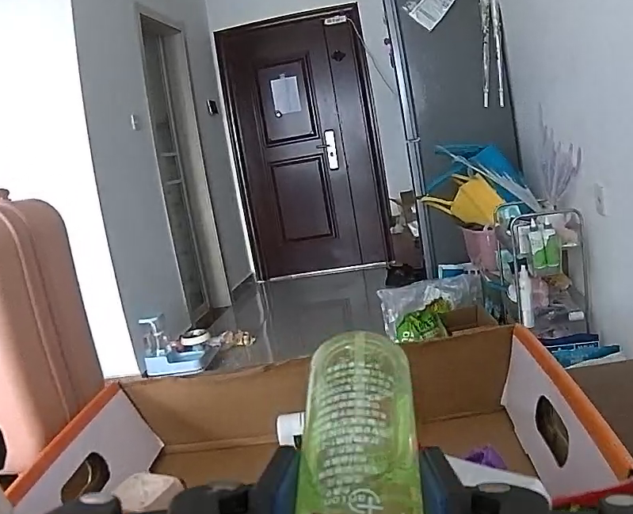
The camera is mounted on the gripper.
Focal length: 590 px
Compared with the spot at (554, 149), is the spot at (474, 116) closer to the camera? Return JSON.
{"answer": false}
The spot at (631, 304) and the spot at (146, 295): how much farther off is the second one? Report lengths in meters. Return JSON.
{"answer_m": 1.58}
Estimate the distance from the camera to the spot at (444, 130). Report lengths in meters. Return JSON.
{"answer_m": 2.80}
